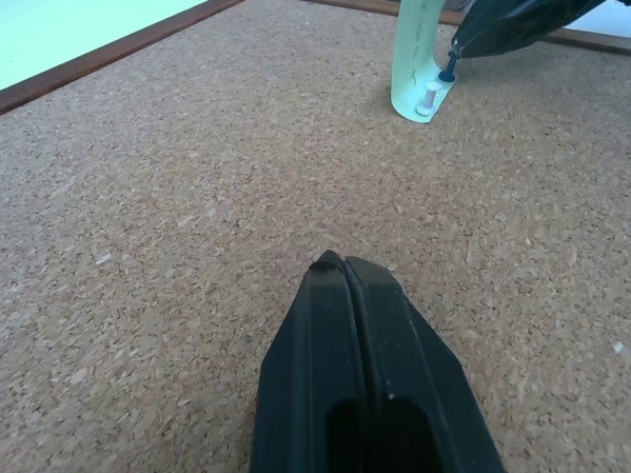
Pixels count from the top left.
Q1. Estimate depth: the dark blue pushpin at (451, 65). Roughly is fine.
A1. Depth: 0.19 metres.

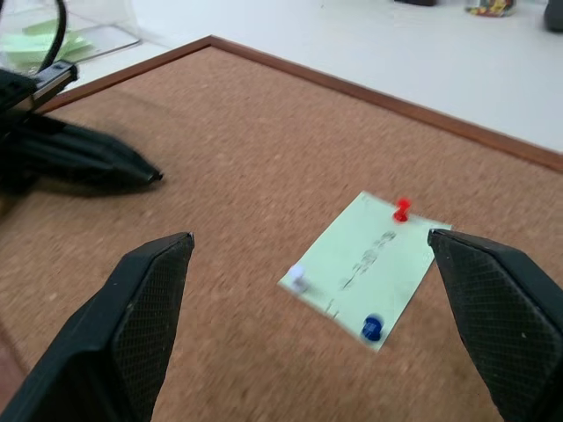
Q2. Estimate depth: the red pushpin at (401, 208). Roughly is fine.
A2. Depth: 0.18 metres.

